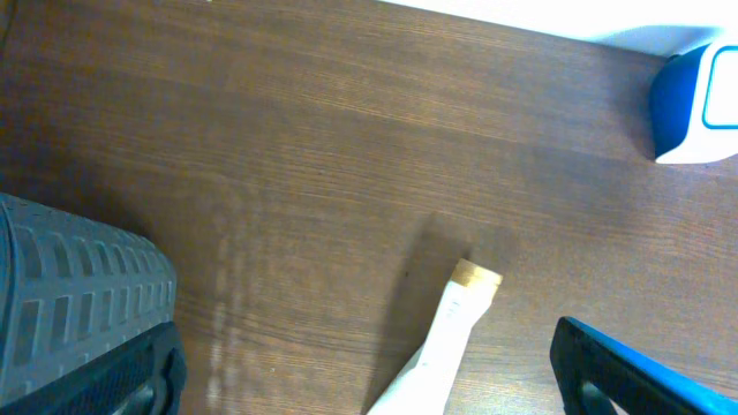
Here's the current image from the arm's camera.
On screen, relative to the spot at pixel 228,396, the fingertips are higher.
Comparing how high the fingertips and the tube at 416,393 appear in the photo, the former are higher.
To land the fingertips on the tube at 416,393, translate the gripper 5.1 cm to the right, 28.8 cm down and 20.5 cm forward.
